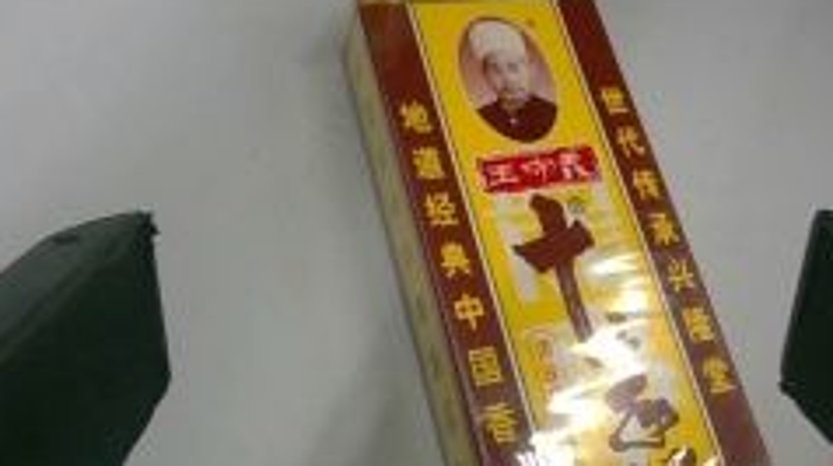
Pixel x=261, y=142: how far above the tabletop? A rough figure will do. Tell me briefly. Its height is 0.00 metres.
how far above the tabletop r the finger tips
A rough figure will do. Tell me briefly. I'd estimate 0.06 metres.
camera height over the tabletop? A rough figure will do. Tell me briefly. The camera is at 0.15 metres.
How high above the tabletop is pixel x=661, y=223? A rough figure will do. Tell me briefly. Its height is 0.02 metres.
